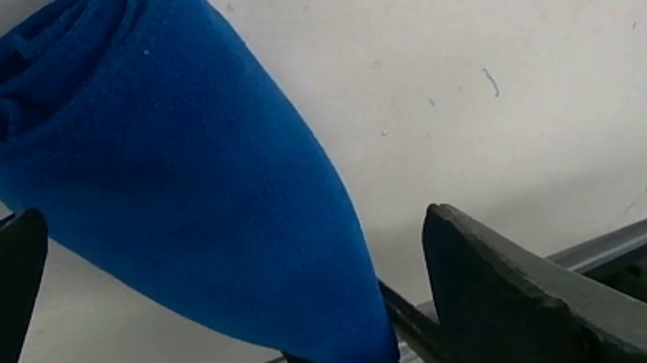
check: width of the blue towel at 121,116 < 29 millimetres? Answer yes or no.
no
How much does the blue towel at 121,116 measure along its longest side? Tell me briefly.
The maximum extent of the blue towel at 121,116 is roughly 156 millimetres.
